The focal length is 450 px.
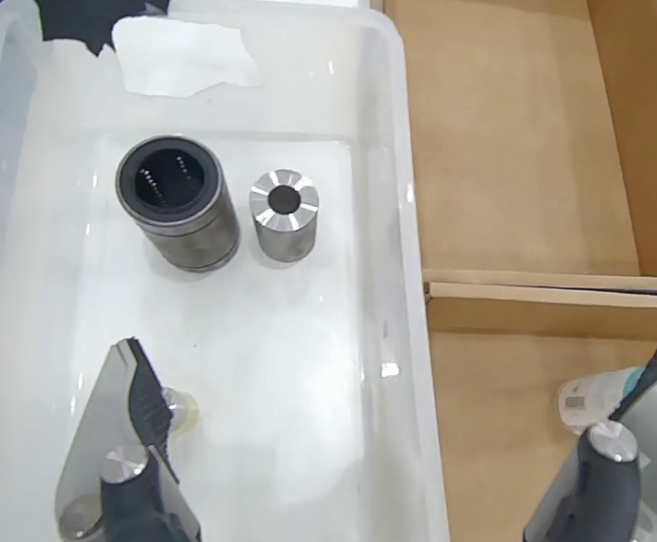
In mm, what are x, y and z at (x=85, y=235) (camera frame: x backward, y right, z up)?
(-299, -153, 22)

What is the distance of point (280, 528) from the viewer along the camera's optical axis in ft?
0.814

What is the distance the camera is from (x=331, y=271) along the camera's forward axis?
0.300 m

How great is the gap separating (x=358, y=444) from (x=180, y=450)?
0.339ft

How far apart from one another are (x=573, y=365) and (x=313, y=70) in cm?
25.5

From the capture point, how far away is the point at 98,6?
0.238 meters

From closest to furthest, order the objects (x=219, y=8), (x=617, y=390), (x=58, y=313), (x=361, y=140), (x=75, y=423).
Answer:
(x=617, y=390)
(x=219, y=8)
(x=75, y=423)
(x=58, y=313)
(x=361, y=140)

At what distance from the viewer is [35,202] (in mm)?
272

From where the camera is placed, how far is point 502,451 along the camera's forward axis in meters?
0.262

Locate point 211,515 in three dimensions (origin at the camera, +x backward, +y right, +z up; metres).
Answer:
(-0.249, -0.068, -0.139)

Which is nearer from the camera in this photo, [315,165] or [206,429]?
[206,429]

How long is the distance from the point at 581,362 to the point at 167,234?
272mm

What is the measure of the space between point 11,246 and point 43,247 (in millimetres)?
57

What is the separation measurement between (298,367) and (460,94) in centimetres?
24.6

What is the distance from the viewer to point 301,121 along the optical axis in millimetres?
317

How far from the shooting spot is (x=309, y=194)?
0.259 m

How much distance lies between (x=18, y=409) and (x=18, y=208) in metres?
0.111

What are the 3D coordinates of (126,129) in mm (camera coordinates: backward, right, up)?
(-321, -136, 94)

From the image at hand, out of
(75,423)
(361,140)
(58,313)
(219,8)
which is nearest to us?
(219,8)

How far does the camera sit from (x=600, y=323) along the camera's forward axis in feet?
0.846

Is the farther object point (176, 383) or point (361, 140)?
point (361, 140)

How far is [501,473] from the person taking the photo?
0.257 m

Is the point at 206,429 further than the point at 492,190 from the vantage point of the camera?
No
